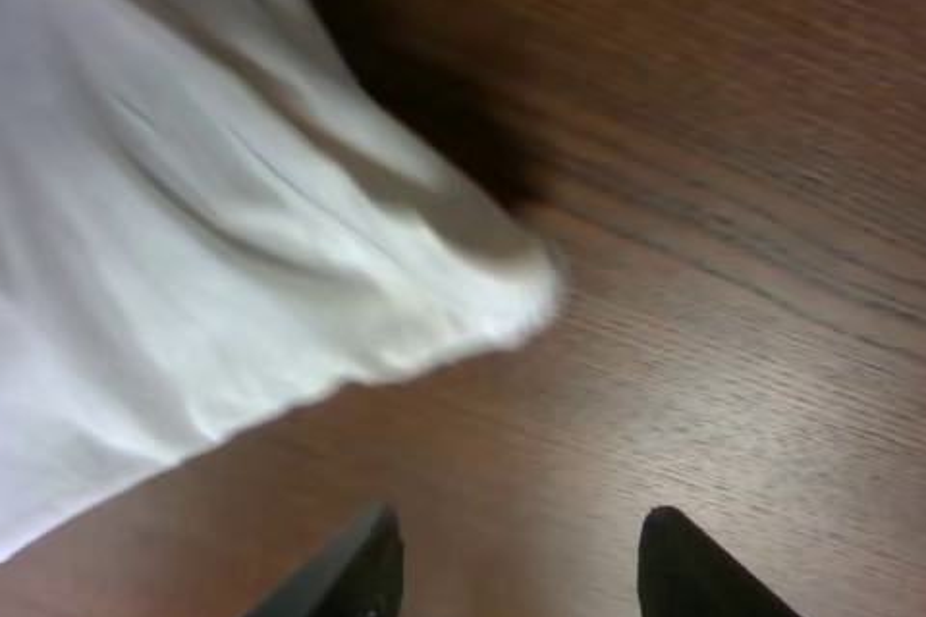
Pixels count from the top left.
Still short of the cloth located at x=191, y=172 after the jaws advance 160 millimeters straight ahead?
No.
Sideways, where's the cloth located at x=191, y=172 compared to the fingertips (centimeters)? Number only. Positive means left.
8.5
